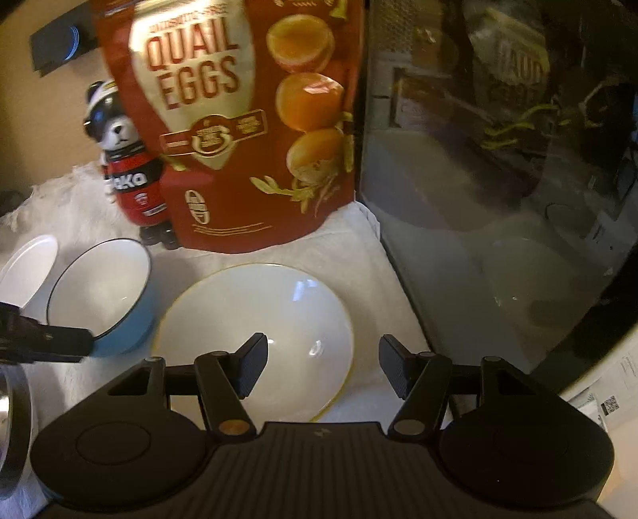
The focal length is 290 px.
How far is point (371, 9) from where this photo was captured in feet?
0.773

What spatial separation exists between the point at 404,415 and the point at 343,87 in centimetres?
33.8

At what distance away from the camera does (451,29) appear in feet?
0.495

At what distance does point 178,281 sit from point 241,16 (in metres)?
0.303

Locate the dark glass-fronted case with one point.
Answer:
(499,200)

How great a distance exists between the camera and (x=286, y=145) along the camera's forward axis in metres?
0.299

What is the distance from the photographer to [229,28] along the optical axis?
0.205m

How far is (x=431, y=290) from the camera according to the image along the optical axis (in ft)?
0.786

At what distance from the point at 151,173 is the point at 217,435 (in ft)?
1.084

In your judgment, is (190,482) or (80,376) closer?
(190,482)

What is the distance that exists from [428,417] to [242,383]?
0.204 ft

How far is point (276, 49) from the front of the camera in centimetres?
24.2

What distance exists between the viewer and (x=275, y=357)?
263 mm

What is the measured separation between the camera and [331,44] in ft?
0.865

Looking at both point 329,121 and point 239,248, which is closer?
point 329,121

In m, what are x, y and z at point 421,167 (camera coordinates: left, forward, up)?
(-0.095, 0.270, 0.095)

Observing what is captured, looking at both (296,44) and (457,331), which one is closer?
(457,331)

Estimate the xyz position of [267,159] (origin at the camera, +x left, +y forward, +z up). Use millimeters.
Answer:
(59, 295, 110)
